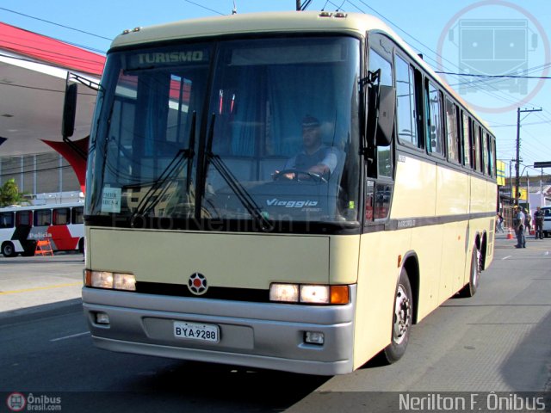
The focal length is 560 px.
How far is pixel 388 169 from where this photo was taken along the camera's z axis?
500cm

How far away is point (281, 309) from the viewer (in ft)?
13.5

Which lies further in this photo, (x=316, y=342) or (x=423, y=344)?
(x=423, y=344)

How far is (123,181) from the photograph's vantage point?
4.73 meters

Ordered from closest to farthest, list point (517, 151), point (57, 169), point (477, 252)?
point (477, 252)
point (517, 151)
point (57, 169)

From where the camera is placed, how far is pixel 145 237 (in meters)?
4.62

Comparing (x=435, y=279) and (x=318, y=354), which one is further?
(x=435, y=279)

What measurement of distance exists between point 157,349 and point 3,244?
3552cm

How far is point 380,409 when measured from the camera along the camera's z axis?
4641 millimetres

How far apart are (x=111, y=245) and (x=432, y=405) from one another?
3.02 metres

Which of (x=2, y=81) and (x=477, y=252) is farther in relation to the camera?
(x=2, y=81)

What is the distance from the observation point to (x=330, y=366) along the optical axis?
414 centimetres

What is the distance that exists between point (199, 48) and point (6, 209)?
118 ft

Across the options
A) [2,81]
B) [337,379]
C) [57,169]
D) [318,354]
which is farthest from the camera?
[57,169]

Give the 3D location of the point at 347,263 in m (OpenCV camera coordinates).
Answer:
(0.53, 0.42, 4.14)

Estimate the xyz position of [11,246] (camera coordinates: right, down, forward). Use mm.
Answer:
(-16825, 2553, 35906)

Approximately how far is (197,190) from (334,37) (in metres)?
1.61

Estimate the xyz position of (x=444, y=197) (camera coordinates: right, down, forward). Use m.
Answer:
(2.19, -0.12, 7.29)

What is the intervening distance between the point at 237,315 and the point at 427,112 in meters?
3.69

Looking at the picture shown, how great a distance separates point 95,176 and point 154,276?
1.04m

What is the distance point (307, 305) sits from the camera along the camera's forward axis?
4121 mm

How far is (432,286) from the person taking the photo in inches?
267

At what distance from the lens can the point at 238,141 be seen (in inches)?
176
